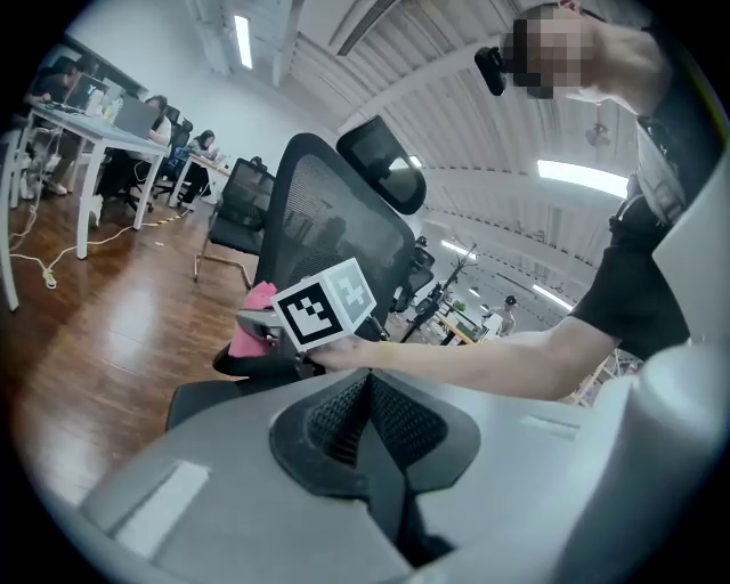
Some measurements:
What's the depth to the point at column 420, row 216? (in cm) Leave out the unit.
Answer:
473.4
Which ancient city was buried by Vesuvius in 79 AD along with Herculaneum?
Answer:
Pompeii
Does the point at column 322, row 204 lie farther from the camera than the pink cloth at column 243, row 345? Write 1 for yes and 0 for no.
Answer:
1
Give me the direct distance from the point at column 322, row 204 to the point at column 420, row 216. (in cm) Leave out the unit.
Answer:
507.5
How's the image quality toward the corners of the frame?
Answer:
The corners go black because of the round fisheye view.
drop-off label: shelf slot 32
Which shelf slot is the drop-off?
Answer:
Slot 32
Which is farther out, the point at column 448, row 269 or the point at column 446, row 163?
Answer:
point at column 448, row 269
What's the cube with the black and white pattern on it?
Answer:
A fiducial marker cube
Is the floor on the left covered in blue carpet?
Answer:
No, it's brown wood-look flooring.
